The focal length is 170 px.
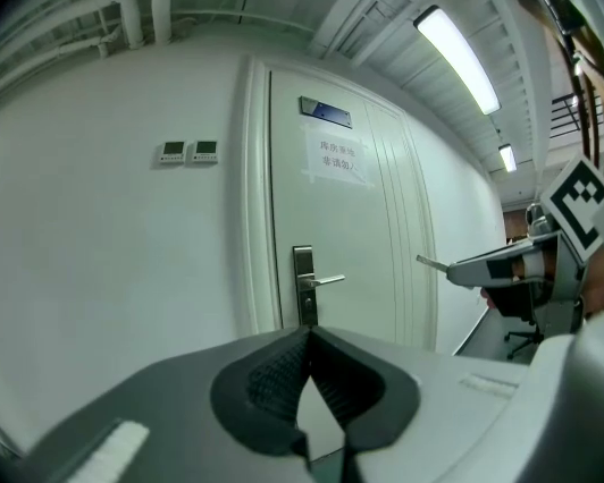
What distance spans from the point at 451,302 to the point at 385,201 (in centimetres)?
97.0

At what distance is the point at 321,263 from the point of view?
0.602 meters

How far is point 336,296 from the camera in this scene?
61.0 centimetres

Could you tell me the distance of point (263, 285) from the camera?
515 millimetres

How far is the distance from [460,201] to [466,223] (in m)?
0.221

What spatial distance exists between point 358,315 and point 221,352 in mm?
676

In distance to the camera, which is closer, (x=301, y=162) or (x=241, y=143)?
(x=241, y=143)

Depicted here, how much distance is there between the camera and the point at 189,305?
0.433 metres

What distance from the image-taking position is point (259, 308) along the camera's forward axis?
1.625 ft

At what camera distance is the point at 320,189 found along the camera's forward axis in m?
0.633

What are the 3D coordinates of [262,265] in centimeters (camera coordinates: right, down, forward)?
(-12.1, 7.5, 52.1)

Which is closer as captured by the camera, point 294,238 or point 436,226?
point 294,238

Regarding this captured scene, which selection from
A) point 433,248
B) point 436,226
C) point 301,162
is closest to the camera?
point 301,162

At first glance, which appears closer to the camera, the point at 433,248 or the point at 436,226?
the point at 433,248

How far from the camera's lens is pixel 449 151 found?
1268 mm

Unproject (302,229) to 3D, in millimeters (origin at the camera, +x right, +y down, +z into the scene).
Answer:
(2, -41, 589)

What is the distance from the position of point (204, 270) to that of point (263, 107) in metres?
0.643

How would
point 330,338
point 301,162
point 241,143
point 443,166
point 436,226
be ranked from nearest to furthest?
point 330,338 < point 241,143 < point 301,162 < point 436,226 < point 443,166

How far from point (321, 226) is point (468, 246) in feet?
5.143

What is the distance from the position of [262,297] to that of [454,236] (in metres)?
1.449

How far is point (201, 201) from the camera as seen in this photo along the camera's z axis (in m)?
0.479

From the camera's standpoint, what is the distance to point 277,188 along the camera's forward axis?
1.875 feet

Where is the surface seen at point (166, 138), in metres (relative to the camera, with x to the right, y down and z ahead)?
(-0.453, -0.343, 0.442)
